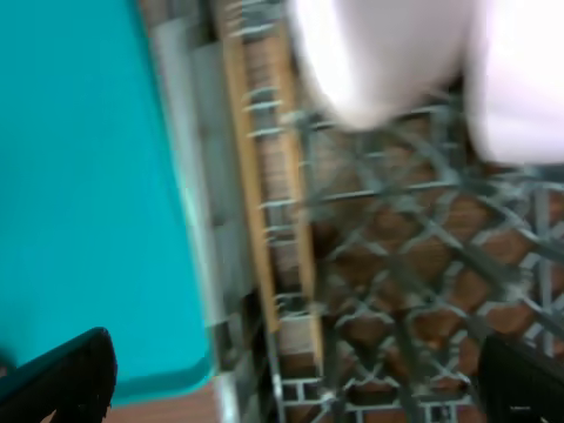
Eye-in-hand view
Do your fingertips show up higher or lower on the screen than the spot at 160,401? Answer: higher
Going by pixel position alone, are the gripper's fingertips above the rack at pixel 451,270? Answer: no
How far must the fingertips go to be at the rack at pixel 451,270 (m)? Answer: 0.215 metres
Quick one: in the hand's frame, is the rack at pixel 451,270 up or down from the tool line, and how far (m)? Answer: down: 0.084 metres
